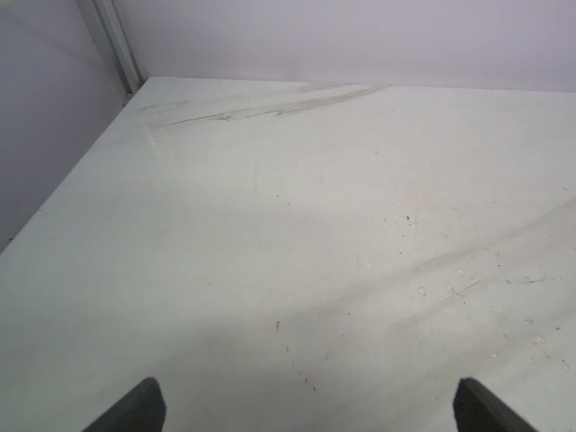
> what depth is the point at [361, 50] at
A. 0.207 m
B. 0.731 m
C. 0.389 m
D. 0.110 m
C
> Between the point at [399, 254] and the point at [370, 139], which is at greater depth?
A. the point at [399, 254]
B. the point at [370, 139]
B
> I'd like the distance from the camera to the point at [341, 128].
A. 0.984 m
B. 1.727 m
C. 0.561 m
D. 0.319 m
D
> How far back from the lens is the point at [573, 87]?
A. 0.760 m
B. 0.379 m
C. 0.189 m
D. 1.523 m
B
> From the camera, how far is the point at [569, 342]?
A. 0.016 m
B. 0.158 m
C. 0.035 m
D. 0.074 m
B
